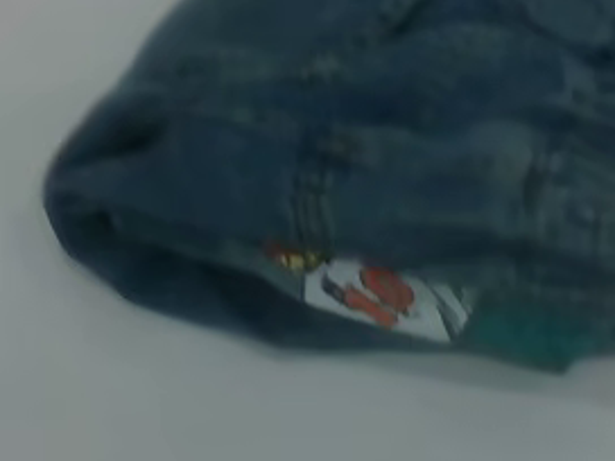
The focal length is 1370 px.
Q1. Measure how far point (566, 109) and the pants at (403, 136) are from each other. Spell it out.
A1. six centimetres

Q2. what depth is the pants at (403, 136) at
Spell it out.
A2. forty-nine centimetres

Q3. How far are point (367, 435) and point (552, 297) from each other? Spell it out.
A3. nine centimetres

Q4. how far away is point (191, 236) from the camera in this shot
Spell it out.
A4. fifty centimetres

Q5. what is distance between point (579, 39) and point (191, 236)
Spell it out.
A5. seventeen centimetres

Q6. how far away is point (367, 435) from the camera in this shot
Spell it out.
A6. fifty centimetres

